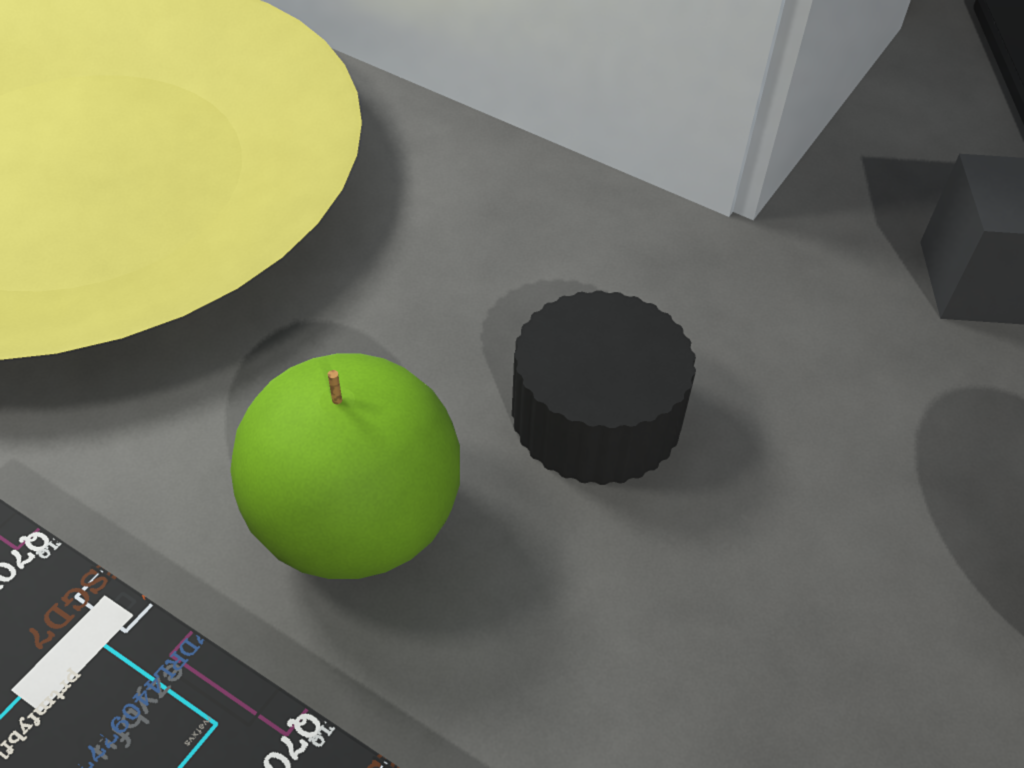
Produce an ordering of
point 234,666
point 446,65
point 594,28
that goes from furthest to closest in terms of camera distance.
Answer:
point 446,65, point 594,28, point 234,666

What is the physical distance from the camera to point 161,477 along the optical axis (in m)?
0.310

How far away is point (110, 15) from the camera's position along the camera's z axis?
17.26 inches

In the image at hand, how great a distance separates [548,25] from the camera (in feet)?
1.245

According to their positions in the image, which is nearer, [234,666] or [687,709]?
[234,666]

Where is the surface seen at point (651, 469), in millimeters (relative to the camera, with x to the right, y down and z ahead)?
(42, 26, 315)

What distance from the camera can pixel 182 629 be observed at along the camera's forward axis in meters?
0.249

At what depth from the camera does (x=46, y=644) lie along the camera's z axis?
24.6 cm

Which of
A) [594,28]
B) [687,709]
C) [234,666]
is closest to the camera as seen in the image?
[234,666]

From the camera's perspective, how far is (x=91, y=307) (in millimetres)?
337

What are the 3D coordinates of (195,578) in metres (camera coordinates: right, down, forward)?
(-0.087, 0.054, 0.289)

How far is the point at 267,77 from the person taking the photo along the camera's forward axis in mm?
418

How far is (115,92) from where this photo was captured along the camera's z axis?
422 millimetres

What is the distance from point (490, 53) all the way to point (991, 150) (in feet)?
0.670

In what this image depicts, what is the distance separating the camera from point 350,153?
0.373 metres

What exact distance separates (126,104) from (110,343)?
12.6 cm

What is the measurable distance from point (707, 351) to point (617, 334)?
48 mm

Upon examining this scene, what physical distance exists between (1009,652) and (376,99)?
30.7 centimetres

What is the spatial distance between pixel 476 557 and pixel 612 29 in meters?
0.191

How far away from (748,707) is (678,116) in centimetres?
20.7

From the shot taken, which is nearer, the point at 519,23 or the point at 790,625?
the point at 790,625

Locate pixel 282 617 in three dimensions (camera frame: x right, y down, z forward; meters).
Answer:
(-0.062, 0.063, 0.282)

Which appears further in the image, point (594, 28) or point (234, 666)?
point (594, 28)
